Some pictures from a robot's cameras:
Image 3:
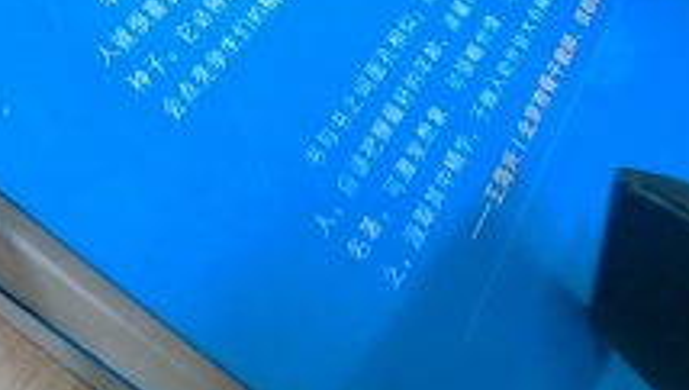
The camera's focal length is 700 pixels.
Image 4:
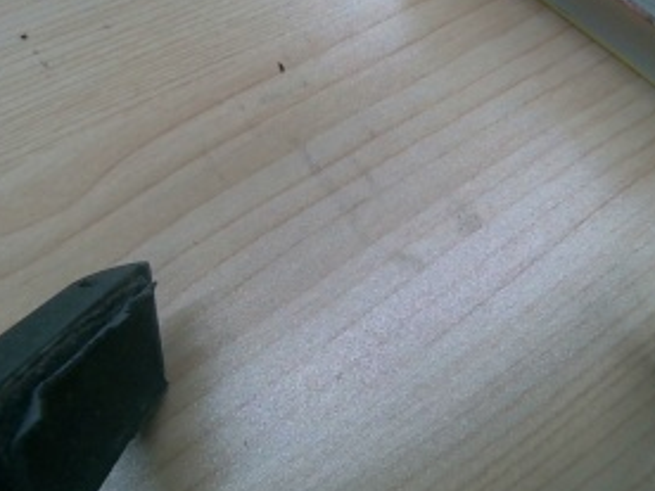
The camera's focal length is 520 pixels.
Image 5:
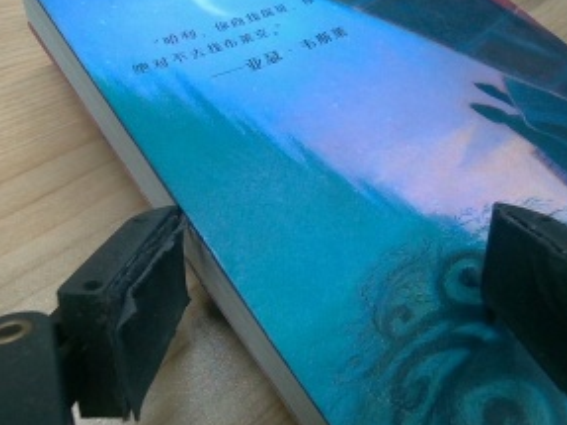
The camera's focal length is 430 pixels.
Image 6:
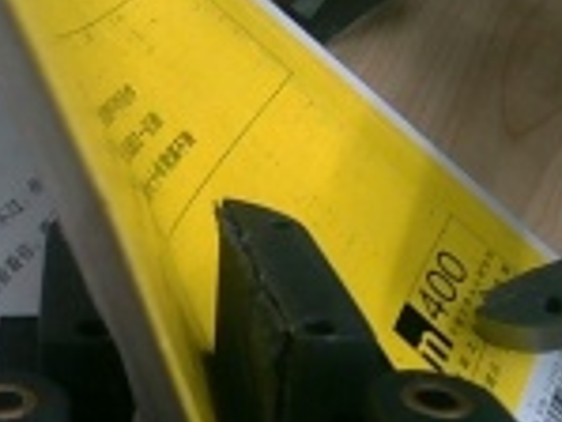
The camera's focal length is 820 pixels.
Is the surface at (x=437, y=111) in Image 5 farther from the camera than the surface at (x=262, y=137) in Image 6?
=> Nope.
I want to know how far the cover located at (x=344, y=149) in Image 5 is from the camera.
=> Approx. 11.3 cm.
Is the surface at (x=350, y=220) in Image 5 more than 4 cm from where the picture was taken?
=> Yep.
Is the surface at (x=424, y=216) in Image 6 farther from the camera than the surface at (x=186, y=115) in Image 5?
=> Yep.
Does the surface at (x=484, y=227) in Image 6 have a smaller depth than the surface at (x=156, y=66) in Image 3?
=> Nope.
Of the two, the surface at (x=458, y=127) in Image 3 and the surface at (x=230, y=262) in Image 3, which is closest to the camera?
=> The surface at (x=230, y=262) in Image 3.
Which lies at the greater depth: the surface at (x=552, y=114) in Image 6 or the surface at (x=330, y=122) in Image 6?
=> The surface at (x=552, y=114) in Image 6.
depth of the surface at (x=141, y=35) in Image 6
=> Approx. 16.3 cm.
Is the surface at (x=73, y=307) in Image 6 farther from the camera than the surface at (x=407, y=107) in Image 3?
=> Nope.
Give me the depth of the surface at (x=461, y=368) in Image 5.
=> Approx. 8.7 cm.
